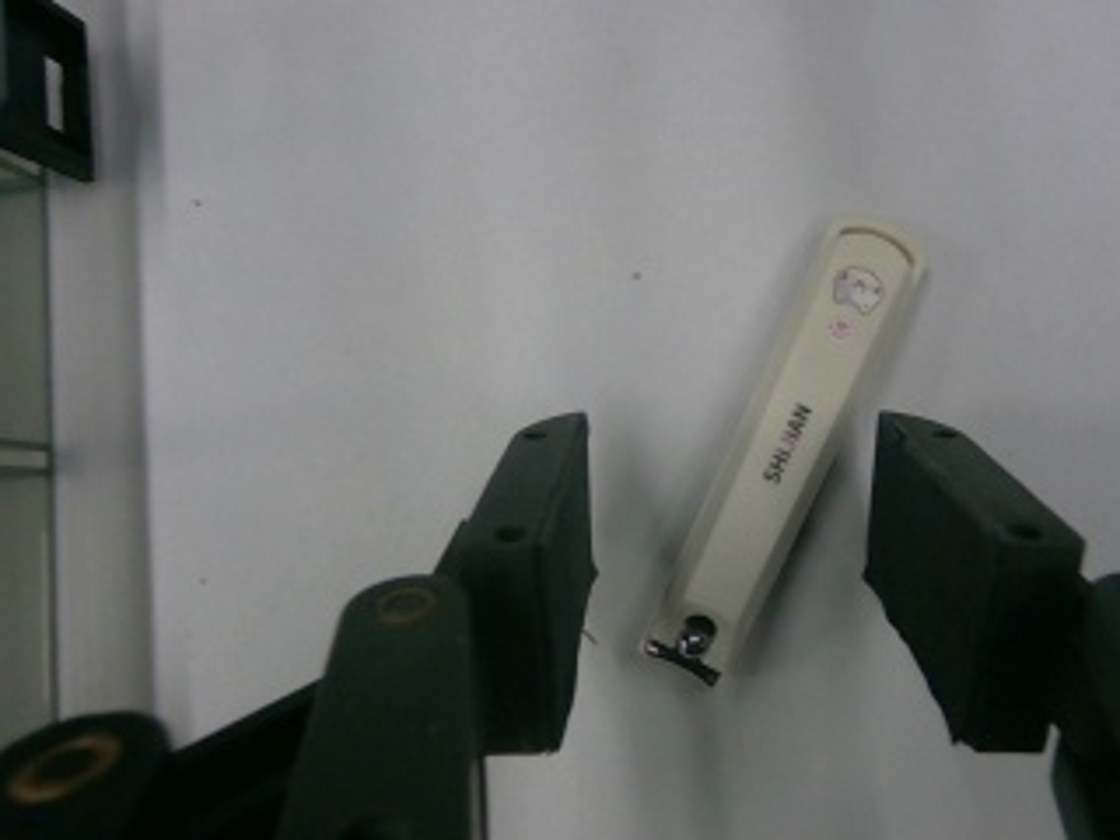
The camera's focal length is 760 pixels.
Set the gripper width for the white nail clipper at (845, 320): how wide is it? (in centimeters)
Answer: 1.3 cm.
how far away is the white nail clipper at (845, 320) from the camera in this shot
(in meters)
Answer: 0.105 m.
